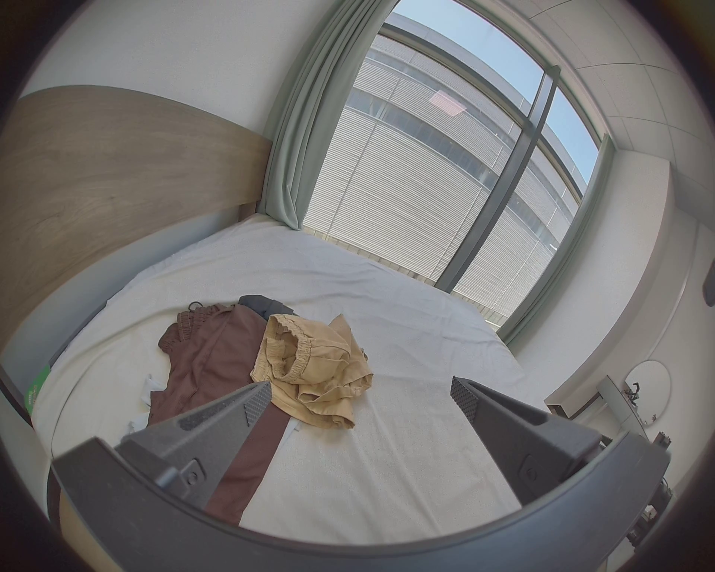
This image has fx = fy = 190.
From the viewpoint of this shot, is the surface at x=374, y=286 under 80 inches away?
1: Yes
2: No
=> 1
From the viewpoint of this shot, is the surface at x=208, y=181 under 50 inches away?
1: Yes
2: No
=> 1
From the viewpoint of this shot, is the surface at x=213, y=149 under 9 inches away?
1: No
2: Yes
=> 1
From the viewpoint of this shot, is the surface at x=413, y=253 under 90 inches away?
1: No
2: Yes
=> 2
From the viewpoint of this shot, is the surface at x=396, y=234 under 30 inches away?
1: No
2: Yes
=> 1
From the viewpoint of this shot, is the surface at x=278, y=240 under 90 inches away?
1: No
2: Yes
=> 2
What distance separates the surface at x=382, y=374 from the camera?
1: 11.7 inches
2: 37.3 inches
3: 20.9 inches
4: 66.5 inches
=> 3
